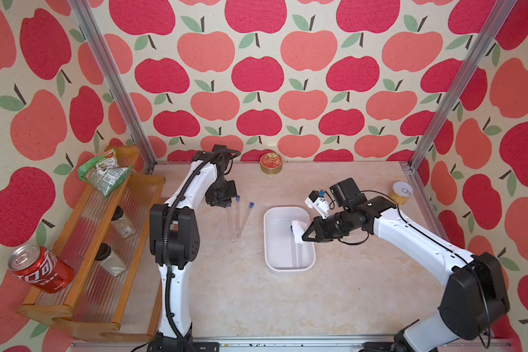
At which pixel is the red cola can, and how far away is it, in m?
(38, 265), 0.516 m
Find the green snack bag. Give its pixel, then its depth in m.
(103, 172), 0.744 m
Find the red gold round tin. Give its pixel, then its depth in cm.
(271, 163), 117.7 cm
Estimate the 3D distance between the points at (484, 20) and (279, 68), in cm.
62.8
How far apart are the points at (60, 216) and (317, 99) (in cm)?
89.2
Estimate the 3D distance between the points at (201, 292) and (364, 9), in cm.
100.2
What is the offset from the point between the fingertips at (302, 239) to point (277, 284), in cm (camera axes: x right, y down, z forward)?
-7.2, 16.0, 7.2
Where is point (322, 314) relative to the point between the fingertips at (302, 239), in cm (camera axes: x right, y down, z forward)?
6.2, 23.2, 1.8
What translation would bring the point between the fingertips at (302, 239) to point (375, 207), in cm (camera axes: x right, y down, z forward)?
13.9, -10.9, -20.0
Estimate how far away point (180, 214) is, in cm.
56.6
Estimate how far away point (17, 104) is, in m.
0.596
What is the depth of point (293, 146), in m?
1.197
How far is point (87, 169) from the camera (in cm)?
77.3
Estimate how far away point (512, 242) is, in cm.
75.8
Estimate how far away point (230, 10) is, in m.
0.827
